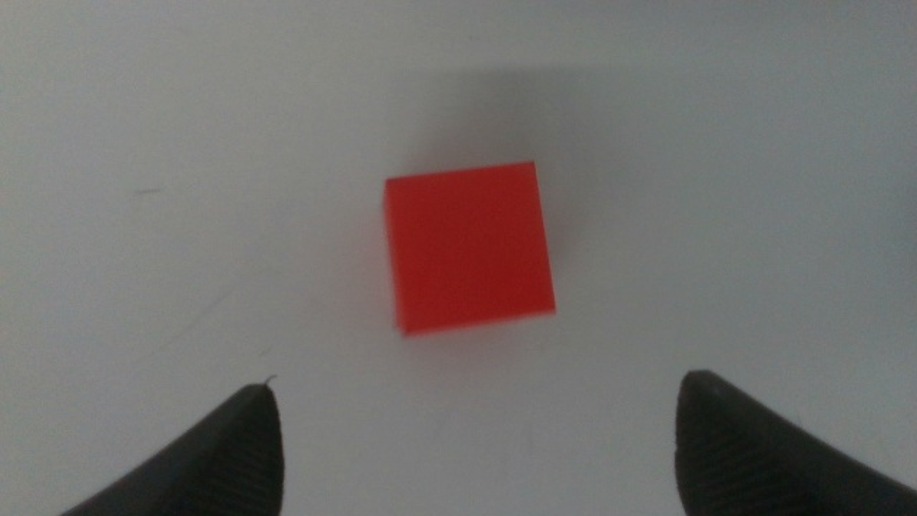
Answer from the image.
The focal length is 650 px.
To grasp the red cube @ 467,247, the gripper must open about 2.0 inches.
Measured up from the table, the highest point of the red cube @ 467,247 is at 2.0 inches.
